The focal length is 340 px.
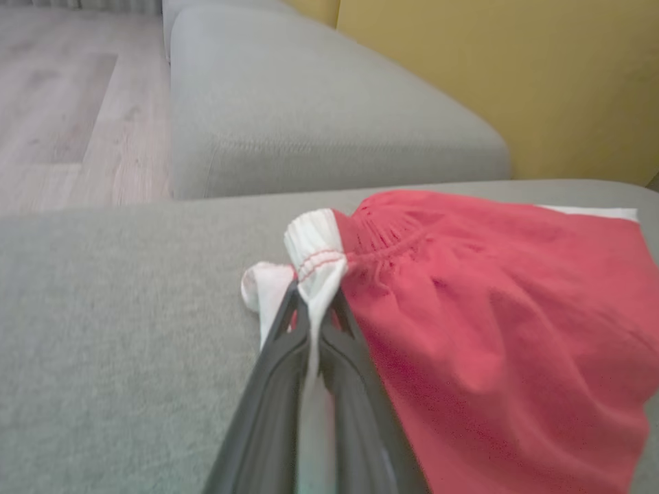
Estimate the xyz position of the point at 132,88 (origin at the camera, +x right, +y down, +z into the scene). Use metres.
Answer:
(-0.820, -0.662, 1.367)

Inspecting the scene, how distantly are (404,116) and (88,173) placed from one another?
2.719ft

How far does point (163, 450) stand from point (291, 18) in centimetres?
130.0

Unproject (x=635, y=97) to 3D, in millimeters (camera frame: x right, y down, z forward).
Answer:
(472, -232, 526)

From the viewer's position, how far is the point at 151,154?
992mm

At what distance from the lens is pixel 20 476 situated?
9.5cm

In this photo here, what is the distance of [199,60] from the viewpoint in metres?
0.62

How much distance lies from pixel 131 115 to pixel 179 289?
4.210ft

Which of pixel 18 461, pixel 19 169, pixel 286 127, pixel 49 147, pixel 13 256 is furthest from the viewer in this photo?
pixel 49 147

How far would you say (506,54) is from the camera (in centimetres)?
67.1

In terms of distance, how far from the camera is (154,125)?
1.14 m

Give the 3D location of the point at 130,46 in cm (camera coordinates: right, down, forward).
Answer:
(-111.8, -113.1, 183.5)

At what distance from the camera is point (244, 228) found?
8.49 inches

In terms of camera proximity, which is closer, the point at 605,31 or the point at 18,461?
the point at 18,461

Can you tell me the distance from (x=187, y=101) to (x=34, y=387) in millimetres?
498

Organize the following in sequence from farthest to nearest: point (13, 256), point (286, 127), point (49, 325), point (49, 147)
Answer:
point (49, 147)
point (286, 127)
point (13, 256)
point (49, 325)

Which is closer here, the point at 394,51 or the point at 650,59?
the point at 650,59

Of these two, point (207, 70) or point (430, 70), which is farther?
point (430, 70)

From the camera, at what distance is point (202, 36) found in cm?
75.6

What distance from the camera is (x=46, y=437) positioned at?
0.10 metres

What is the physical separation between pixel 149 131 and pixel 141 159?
20.2cm

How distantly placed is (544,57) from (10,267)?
780 millimetres

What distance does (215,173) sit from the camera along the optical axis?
1.418 ft
